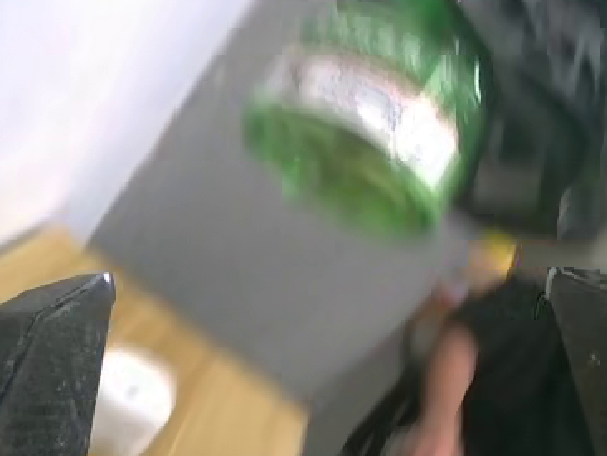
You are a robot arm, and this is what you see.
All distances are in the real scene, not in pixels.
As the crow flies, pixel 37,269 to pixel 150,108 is 19.7 centimeters.
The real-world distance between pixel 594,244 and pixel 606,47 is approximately 5.4 centimeters.
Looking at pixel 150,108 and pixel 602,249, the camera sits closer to pixel 602,249.
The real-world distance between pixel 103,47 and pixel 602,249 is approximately 33.2 centimeters.
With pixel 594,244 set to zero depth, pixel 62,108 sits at 23.7 centimeters.
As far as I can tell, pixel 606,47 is 18.1 centimeters from the camera.
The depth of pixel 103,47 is 41.3 centimeters.
